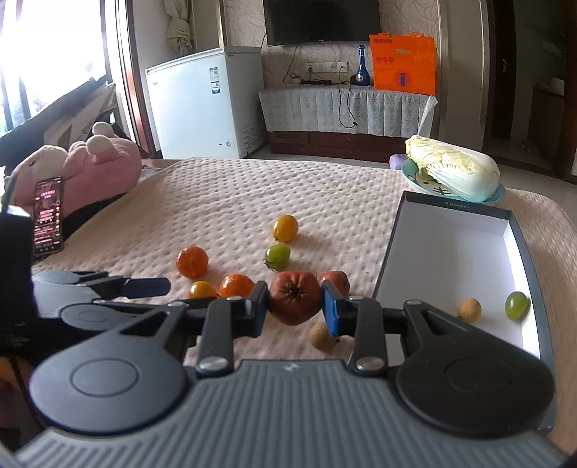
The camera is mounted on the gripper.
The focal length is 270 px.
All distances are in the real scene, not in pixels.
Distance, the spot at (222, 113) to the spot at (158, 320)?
6.2 ft

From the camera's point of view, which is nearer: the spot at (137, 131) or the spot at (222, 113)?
The spot at (222, 113)

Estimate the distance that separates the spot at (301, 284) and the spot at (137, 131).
8.5 ft

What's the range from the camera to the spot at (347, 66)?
6.0 ft

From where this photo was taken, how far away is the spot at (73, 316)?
0.4 ft

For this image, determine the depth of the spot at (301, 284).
0.4 ft

